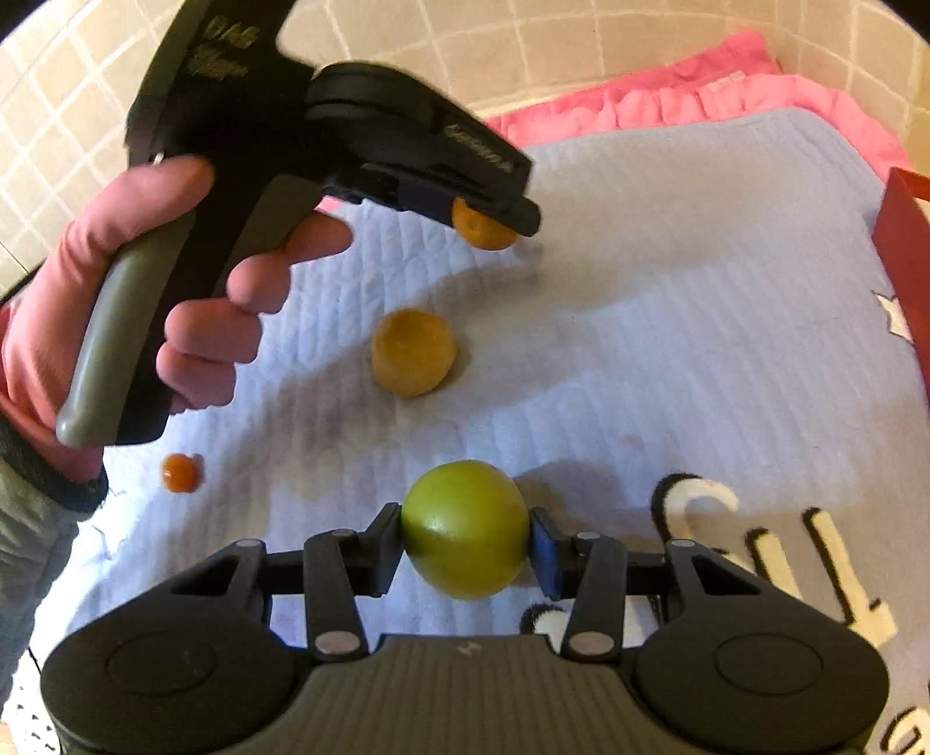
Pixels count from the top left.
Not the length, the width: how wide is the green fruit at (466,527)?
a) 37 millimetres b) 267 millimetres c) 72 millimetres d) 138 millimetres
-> a
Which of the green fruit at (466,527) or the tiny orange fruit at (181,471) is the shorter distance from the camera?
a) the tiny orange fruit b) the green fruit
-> b
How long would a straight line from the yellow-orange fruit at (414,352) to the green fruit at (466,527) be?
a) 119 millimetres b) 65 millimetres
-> a
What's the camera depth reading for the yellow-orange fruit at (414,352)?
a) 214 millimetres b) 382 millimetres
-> a
